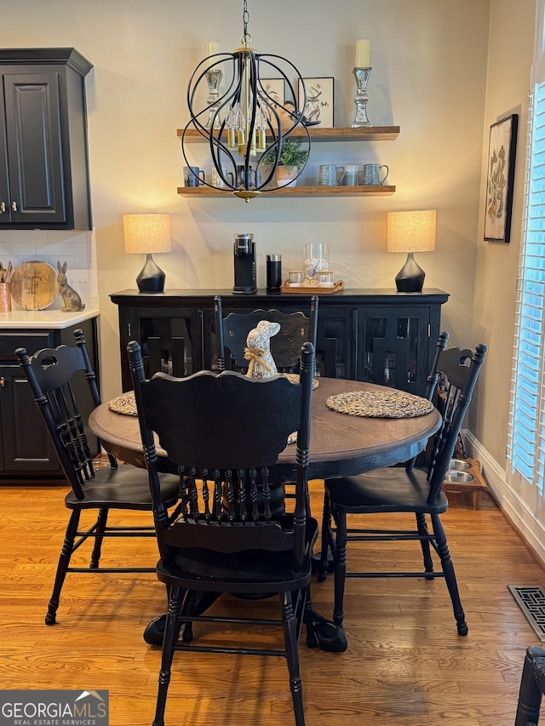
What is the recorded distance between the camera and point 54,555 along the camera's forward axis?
2.94 metres

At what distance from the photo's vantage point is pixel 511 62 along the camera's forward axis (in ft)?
11.2

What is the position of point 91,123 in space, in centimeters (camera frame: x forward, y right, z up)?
(405, -114, 150)

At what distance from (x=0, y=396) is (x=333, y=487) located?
7.21ft

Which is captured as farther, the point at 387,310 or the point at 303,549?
the point at 387,310

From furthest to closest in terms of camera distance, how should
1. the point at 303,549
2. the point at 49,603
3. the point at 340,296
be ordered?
the point at 340,296 → the point at 49,603 → the point at 303,549

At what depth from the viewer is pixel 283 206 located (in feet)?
13.4

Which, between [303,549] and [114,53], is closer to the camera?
[303,549]

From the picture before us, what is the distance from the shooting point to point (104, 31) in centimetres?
397

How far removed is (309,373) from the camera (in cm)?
164

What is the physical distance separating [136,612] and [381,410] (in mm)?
1229

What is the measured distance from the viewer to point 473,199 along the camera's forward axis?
405 cm

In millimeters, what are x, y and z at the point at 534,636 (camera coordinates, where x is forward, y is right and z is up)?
(2311, 937, -978)

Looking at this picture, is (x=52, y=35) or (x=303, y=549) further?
(x=52, y=35)

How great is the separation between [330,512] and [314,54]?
2.81 metres

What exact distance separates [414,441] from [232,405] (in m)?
0.68

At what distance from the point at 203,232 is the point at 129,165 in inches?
24.6

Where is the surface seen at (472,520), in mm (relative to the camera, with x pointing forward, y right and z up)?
(3303, 1021, -806)

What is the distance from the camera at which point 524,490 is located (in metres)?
3.11

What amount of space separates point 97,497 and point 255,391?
1069 millimetres

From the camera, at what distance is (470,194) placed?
13.3 ft

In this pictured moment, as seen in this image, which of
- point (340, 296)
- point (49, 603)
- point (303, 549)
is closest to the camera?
point (303, 549)

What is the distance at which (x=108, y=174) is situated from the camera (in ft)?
13.5
